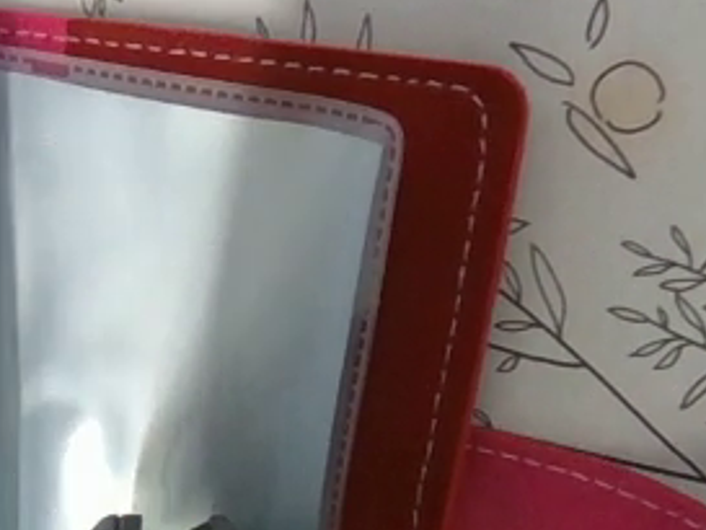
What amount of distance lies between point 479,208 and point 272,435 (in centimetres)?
3.7

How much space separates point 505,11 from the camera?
12.9 centimetres

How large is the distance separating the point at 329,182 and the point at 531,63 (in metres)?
0.025

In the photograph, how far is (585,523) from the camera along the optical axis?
131mm

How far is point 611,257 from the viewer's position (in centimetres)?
13.0

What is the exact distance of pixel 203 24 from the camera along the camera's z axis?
140 mm

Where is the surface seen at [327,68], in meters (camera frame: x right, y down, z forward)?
(-0.004, -0.022, 0.134)

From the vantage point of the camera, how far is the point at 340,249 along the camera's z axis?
5.24 inches

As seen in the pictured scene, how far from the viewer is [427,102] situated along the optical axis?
13.1cm

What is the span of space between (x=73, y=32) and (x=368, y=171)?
0.044 metres

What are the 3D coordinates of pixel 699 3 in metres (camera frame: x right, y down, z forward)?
(0.034, -0.026, 0.123)

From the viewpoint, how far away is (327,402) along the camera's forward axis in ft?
0.443

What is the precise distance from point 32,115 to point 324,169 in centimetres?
4.2

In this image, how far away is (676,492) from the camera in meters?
0.130

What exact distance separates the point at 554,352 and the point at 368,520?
0.030 meters

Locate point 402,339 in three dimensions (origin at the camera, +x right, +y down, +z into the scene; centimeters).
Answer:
(0.5, 0.9, 13.3)

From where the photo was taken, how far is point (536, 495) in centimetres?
13.3
